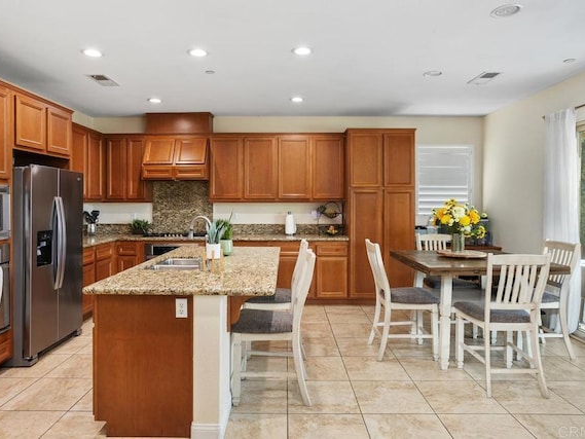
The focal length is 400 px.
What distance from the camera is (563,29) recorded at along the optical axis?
9.74 ft

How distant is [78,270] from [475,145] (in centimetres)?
538

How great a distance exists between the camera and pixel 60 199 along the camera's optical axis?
11.7ft

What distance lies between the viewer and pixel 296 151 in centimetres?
555

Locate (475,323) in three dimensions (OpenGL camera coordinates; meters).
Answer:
(1.37, -0.78, -3.03)

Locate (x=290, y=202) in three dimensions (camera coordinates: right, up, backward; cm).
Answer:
(-3, 25, -568)

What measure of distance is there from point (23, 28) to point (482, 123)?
5.57 m

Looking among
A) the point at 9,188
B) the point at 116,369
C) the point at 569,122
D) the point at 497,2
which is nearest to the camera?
the point at 116,369

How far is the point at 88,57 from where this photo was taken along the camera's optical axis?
344 centimetres

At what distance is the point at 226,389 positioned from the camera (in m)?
2.40

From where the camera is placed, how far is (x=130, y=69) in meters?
3.75

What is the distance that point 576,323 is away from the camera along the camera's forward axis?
13.3 ft

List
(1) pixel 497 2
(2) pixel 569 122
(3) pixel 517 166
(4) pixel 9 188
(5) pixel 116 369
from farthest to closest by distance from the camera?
(3) pixel 517 166 → (2) pixel 569 122 → (4) pixel 9 188 → (1) pixel 497 2 → (5) pixel 116 369

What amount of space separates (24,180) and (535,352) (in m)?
4.12

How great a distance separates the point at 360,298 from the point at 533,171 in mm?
2567

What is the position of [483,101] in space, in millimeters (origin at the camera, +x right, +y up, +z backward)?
(2353, 1457, -4986)

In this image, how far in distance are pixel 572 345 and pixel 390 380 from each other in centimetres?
203

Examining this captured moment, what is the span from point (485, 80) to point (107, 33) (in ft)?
11.8

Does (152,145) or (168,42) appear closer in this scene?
(168,42)

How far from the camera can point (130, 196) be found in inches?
219

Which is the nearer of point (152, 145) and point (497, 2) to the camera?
point (497, 2)

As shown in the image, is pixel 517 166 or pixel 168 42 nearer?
pixel 168 42

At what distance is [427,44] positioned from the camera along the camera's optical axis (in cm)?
324
